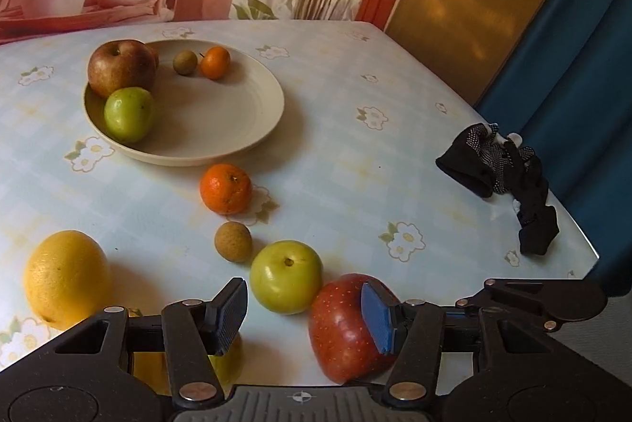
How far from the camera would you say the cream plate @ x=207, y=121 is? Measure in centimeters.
The cream plate @ x=207, y=121 sits about 32.5cm away.
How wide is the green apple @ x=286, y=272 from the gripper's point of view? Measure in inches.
Probably around 1.7in.
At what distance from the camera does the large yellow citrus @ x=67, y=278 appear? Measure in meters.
Maybe 0.155m.
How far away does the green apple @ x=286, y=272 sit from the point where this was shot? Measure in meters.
Depth: 0.212m.
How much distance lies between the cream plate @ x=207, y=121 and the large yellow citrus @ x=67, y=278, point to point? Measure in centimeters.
About 20.9cm apart.
